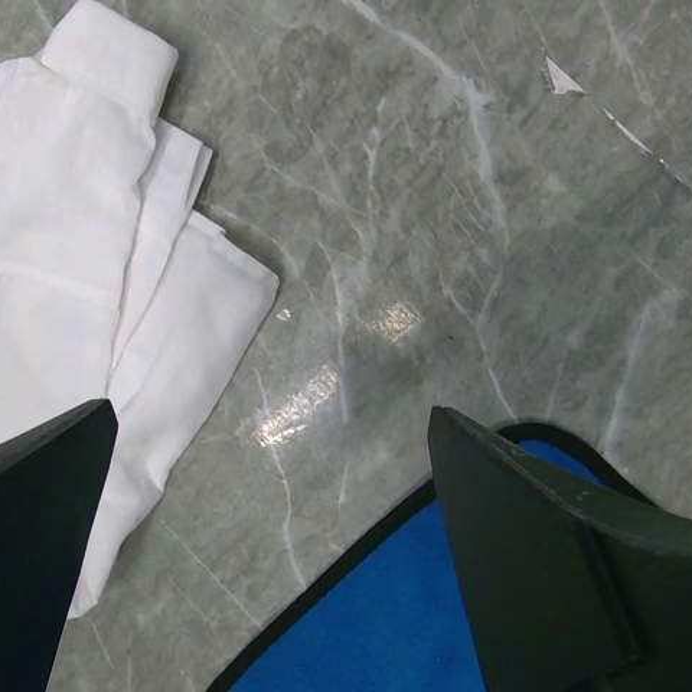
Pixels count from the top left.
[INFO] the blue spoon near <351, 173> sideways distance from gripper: Blue spoon not found
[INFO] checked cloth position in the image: Not in this picture
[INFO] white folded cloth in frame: True
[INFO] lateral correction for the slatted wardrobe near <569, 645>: No slatted wardrobe visible
